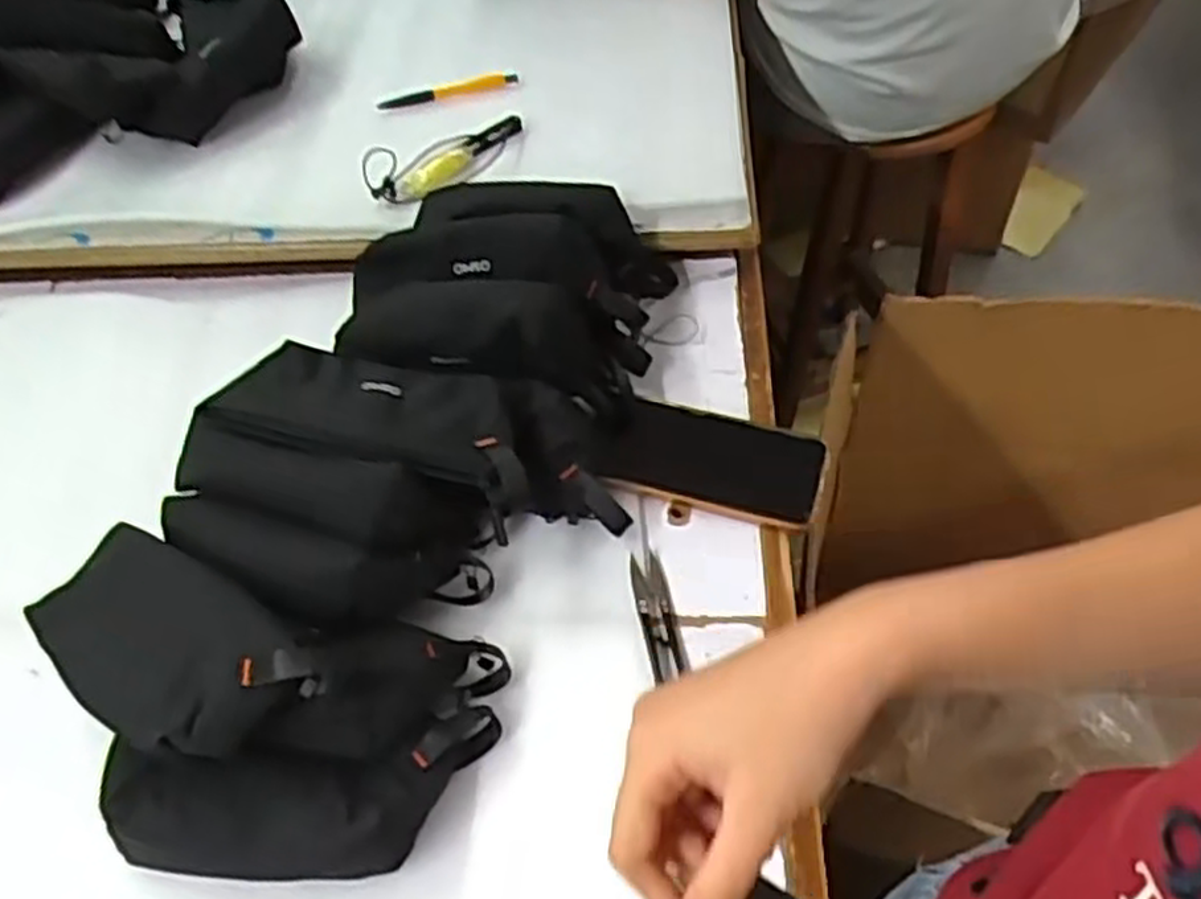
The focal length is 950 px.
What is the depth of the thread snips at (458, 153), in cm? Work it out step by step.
Edge pixels: (394, 189), (522, 130)
True size: about 11.8 cm
Size in pixels = sqrt((522 - 394)^2 + (189 - 130)^2) = 141 px
Distance from the camera = focal length * true size / size in pixels = 950 * 11.8 / 141 = 79.5 cm
